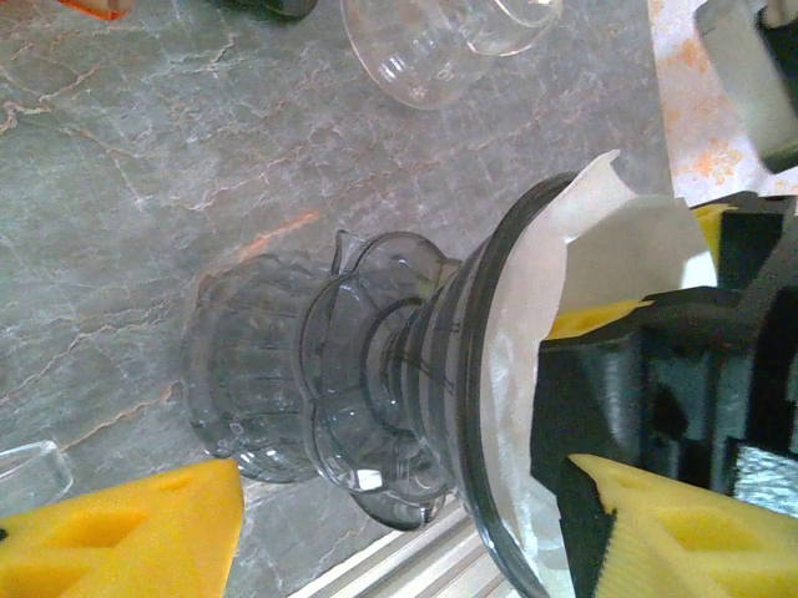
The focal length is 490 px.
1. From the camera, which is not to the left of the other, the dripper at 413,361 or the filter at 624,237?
the filter
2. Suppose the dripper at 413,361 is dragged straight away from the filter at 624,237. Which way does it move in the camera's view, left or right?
left
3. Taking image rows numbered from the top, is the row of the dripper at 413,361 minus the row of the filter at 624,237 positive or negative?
positive
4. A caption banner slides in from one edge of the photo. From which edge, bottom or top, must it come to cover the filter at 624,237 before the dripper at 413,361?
top
